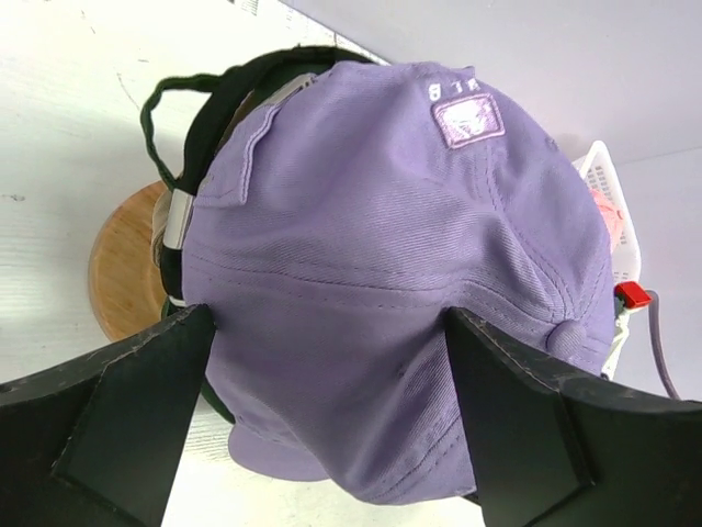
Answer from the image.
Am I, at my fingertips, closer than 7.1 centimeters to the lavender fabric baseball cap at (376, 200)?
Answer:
yes
